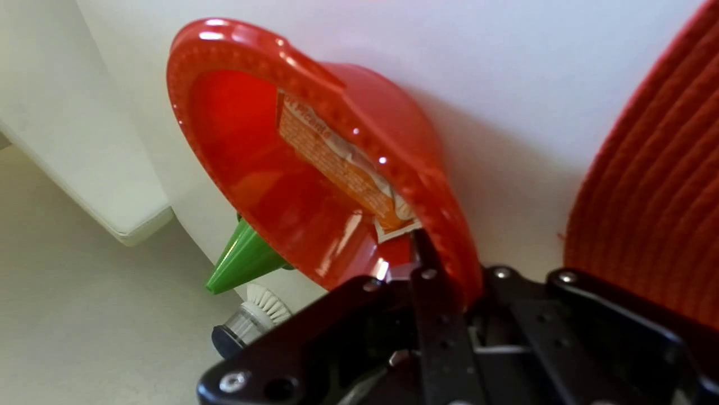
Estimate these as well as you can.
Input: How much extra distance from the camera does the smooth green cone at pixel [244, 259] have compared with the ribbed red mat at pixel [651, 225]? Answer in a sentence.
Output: The camera's distance to the smooth green cone at pixel [244, 259] is greater than its distance to the ribbed red mat at pixel [651, 225] by 18.3 centimeters.
